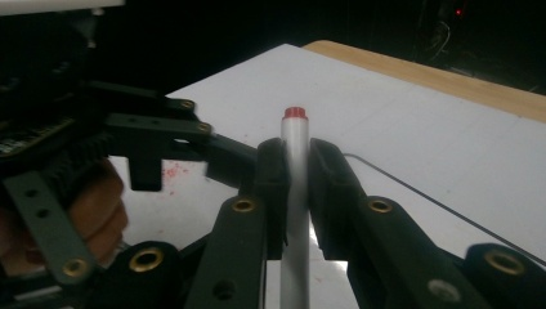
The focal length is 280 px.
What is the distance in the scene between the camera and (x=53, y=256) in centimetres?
7.6

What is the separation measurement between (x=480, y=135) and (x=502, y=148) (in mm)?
24

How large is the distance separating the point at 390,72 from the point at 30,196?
0.464m

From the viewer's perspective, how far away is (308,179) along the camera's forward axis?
9.0 centimetres

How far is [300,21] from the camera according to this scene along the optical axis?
117.1 centimetres

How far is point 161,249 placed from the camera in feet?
0.180

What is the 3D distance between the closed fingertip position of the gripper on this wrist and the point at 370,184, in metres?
0.162

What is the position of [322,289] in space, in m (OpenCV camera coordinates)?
(0.034, 0.091, 0.188)

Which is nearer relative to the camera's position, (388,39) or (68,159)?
(68,159)

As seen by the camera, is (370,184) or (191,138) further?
(370,184)

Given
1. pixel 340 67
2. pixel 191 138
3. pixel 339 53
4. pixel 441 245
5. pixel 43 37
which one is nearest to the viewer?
pixel 43 37

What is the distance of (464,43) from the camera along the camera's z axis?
5.129 feet

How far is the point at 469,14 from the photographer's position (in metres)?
1.494

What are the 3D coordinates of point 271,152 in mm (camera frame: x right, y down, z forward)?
(0, 0, 82)

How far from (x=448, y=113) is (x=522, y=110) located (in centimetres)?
9.9

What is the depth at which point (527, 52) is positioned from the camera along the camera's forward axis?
1.320 metres

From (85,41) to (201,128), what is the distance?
0.193 feet

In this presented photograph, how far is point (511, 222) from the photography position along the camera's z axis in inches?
8.34

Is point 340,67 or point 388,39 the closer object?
point 340,67

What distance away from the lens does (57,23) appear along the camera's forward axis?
0.093 meters

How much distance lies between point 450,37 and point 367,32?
24.31 inches

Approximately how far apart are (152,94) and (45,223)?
8.9cm

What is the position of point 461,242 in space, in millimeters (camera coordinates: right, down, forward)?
(136, 64, 200)

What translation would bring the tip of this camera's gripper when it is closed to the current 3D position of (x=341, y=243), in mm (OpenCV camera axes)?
(9, 17, -40)

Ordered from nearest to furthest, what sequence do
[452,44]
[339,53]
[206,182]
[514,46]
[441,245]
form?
1. [441,245]
2. [206,182]
3. [339,53]
4. [514,46]
5. [452,44]

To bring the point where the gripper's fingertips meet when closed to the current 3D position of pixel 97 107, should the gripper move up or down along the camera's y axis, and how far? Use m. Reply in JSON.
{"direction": "up", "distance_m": 0.027}

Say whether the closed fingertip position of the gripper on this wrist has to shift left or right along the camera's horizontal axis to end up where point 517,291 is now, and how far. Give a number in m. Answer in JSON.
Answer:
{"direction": "right", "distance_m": 0.033}
